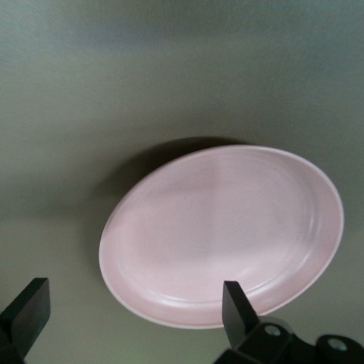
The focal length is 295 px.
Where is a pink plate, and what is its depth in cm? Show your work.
Pixel: (221, 235)
Edges: (101, 270), (341, 201)
Size in the image = √((341 - 101)² + (270 - 201)²) = 250 px
True size ≈ 19.5 cm
Distance = focal length × true size / size in the image = 295 × 19.5 / 250 = 23.0 cm
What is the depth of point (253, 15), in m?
0.171
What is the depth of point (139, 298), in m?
0.268
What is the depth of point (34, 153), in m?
0.203
